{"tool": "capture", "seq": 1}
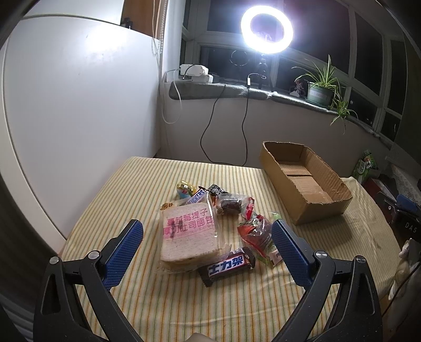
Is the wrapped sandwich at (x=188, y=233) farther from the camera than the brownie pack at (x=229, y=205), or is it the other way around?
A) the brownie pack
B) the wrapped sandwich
A
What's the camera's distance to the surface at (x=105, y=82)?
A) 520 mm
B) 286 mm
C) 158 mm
B
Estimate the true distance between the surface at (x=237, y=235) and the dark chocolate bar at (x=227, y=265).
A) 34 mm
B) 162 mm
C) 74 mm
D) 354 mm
C
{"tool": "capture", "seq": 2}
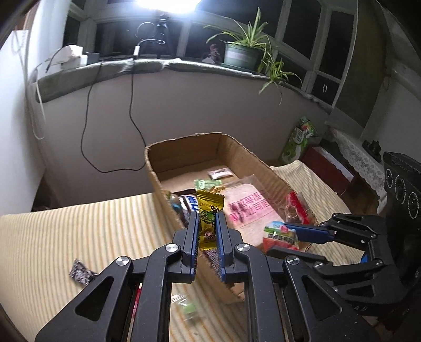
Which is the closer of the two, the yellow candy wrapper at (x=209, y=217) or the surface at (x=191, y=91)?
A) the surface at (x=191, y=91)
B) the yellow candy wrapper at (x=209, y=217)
B
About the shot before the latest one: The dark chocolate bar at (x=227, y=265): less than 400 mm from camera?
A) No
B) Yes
B
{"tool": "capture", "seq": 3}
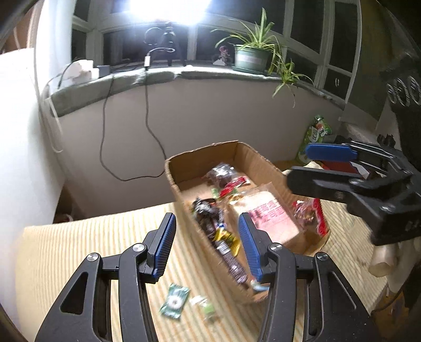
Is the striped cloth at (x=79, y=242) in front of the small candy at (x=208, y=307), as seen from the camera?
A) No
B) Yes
A
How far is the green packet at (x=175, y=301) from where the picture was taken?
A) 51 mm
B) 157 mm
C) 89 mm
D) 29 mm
B
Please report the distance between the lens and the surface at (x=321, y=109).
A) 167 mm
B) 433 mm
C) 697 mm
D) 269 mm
C
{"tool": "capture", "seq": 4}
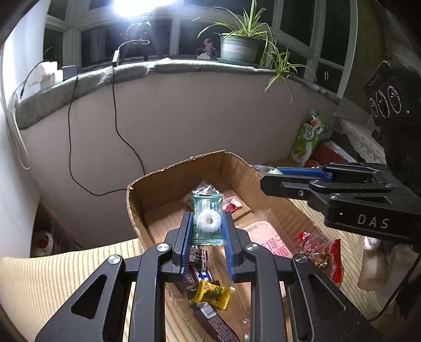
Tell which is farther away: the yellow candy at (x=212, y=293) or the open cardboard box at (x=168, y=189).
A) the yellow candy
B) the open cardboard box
B
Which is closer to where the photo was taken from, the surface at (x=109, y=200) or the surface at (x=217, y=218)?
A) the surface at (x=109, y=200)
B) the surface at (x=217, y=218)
B
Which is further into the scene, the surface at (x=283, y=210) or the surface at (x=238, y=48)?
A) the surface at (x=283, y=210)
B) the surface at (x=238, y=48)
B
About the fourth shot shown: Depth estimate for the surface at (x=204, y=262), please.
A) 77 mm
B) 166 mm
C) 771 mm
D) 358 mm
B
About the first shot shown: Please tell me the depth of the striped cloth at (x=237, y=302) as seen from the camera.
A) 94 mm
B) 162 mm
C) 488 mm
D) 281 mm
B
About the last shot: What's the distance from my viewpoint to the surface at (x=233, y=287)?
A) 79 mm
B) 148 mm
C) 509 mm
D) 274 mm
B
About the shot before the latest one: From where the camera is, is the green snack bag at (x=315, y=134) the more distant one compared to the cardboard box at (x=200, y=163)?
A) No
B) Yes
B
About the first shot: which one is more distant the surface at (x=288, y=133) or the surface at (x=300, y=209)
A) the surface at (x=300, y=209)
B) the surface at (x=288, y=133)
B
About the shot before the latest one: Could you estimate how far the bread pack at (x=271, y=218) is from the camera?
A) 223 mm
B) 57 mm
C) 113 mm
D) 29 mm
A
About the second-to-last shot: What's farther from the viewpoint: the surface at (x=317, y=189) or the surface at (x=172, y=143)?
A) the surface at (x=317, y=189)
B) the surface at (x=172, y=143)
B
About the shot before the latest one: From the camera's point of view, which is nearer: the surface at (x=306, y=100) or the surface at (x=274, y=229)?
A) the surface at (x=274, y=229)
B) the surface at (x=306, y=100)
A
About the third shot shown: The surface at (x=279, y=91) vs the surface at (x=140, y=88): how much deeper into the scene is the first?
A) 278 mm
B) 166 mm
B
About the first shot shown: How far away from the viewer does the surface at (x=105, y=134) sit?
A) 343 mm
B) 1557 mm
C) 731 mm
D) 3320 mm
A
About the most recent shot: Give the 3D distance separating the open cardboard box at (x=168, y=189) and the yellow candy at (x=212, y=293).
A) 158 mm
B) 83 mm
A
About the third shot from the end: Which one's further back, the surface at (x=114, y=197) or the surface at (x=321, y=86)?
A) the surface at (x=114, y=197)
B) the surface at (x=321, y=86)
B
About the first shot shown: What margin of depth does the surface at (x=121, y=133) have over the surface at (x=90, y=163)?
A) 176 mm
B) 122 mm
B
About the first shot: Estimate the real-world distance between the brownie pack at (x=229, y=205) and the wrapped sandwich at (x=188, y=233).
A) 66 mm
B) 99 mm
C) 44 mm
B
